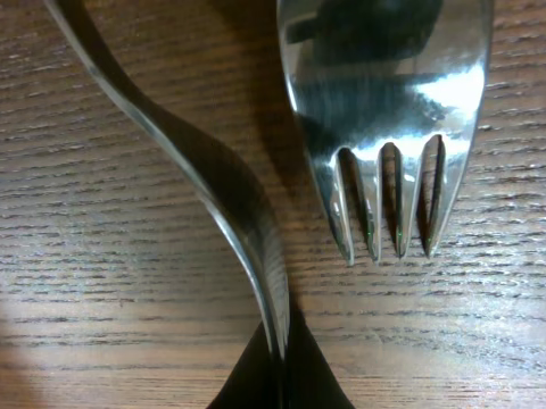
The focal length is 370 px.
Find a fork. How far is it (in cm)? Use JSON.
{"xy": [387, 57], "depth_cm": 5.1}
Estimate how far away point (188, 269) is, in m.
0.090
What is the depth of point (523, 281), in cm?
7.9
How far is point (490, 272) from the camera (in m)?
0.079
